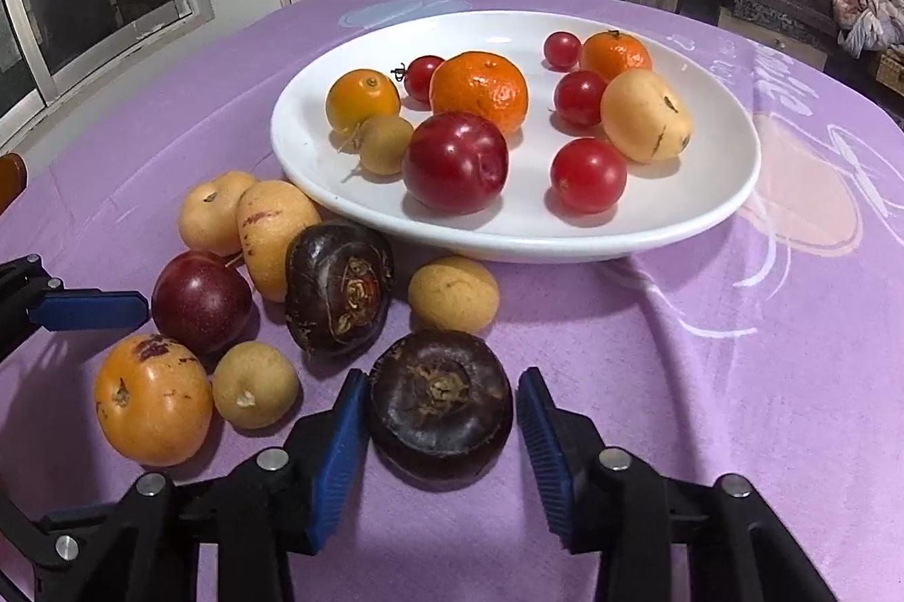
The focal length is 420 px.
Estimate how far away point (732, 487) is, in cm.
6.2
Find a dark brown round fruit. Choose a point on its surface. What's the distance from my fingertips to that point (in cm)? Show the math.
Where the fingertips would meet: at (448, 392), depth: about 12.9 cm
Dark brown round fruit: at (441, 405), depth: about 10.5 cm
Ahead = object depth - fingertip depth = 10.5 - 12.9 = -2.4 cm
Right of the fingertips: about -0.2 cm
Down from the fingertips: about -0.3 cm
Straight-line distance = sqrt(ahead^2 + right^2 + down^2) = sqrt((-2.4)^2 + (-0.2)^2 + (-0.3)^2) = 2.4 cm
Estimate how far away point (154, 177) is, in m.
0.242
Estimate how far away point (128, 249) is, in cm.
19.5
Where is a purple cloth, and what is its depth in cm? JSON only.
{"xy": [765, 334], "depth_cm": 13.1}
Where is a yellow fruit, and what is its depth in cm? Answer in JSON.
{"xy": [645, 119], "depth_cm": 16.1}
